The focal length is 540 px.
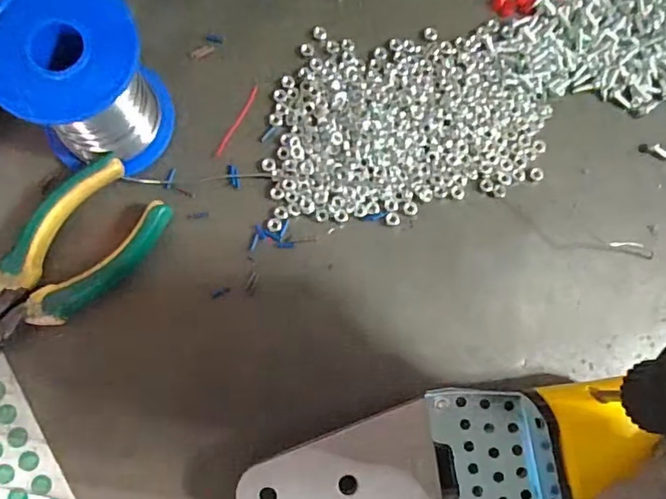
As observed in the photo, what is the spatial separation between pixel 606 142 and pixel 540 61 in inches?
2.26

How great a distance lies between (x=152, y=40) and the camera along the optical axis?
302mm

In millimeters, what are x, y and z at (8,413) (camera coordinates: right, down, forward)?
(-160, 82, 256)

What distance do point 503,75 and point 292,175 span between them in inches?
5.06

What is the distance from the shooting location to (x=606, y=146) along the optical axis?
1.010ft

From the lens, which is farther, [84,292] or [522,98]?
[522,98]

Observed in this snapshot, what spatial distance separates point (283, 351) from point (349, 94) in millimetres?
140

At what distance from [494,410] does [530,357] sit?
0.168 feet

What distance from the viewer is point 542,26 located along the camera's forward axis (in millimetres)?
318

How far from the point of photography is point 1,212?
0.913 feet

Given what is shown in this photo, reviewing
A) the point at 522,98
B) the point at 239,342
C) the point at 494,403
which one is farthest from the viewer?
the point at 522,98

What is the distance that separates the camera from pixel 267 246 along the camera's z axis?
282mm

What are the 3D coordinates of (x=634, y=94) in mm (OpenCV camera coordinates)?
(166, -84, 313)

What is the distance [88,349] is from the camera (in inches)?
10.18

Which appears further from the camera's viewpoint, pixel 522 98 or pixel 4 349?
pixel 522 98

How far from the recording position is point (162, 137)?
0.954 feet

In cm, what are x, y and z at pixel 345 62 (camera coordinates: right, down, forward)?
(0.7, -9.9, 30.6)

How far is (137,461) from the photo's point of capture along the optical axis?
253 millimetres

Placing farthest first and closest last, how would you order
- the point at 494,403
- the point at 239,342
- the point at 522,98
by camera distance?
the point at 522,98, the point at 239,342, the point at 494,403

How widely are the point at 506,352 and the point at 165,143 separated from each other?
210 millimetres

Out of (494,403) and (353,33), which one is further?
(353,33)

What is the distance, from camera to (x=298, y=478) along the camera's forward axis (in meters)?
0.23

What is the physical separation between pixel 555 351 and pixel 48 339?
10.04 inches
